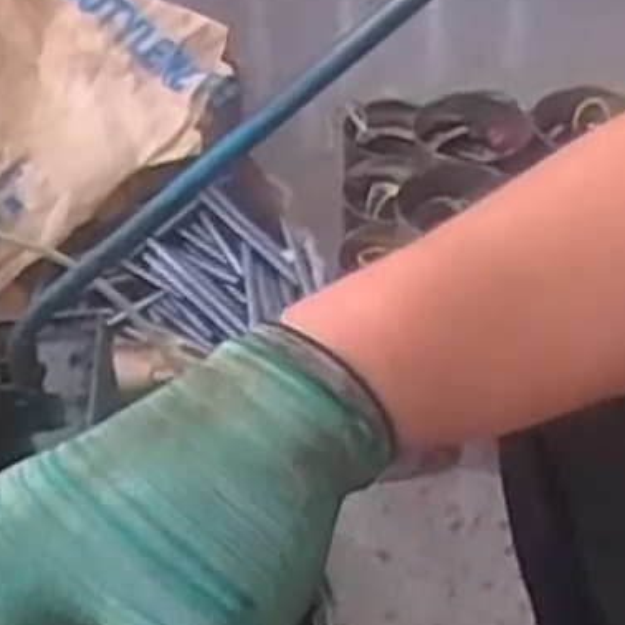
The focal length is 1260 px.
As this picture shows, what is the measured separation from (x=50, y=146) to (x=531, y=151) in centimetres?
41.0

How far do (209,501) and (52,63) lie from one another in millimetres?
818

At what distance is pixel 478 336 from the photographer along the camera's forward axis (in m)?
0.362

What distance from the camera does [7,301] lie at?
102.0cm

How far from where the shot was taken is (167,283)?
3.574 ft

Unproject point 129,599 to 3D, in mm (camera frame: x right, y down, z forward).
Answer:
(-45, 71, 314)

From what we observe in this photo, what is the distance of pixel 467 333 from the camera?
1.177ft

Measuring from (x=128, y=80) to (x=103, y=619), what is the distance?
2.591 ft

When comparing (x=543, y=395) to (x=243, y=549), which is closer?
(x=243, y=549)

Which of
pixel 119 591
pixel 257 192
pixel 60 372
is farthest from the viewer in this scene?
pixel 257 192

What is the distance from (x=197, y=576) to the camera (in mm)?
314

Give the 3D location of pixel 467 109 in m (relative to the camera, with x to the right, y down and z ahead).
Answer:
(0.125, -0.164, 1.011)

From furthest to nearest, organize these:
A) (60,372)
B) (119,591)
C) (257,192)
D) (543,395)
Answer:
(257,192), (60,372), (543,395), (119,591)

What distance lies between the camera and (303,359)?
0.341m

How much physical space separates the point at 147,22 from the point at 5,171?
0.597 ft

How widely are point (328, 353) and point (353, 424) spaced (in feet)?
0.066

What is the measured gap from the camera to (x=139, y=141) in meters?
1.056

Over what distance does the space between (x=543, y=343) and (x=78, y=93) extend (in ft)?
2.510

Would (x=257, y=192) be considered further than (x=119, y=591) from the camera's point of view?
Yes

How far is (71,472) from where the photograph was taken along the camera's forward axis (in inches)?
12.96

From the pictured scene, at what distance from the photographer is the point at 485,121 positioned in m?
1.004

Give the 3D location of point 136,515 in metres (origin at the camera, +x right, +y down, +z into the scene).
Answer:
(-0.044, 0.050, 0.315)

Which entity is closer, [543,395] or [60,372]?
[543,395]
